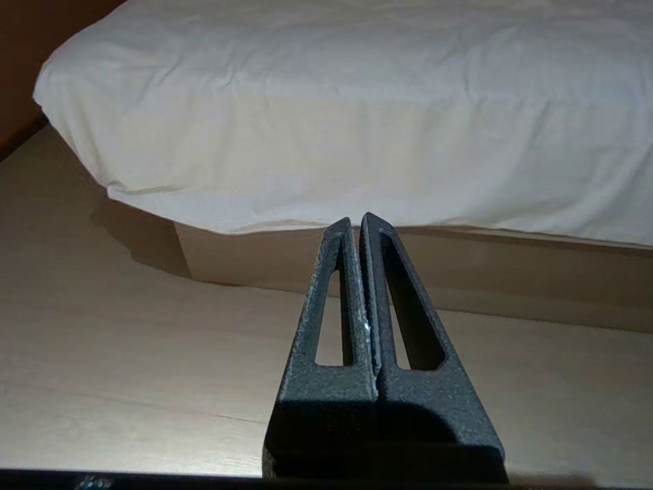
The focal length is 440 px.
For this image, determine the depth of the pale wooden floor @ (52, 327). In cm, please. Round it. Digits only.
95

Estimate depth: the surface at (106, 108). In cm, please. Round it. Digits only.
70

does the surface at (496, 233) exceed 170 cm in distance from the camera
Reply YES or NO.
NO.

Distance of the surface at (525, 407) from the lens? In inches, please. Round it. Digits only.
33

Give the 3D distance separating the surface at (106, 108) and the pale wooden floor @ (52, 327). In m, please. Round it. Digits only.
0.54

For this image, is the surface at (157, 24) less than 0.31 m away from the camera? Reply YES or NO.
NO.

